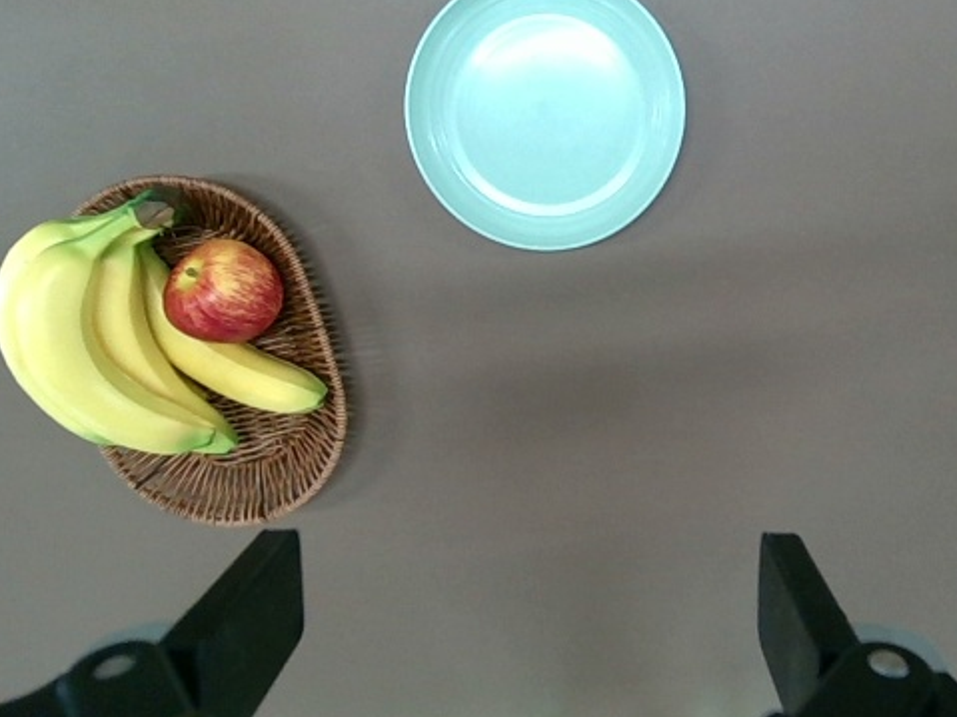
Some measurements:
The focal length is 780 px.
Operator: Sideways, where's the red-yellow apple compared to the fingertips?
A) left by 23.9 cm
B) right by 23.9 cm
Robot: A) left by 23.9 cm
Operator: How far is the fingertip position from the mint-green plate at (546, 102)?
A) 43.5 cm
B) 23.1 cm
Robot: A) 43.5 cm
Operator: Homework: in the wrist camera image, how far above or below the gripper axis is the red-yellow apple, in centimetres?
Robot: Up by 0.2 cm.
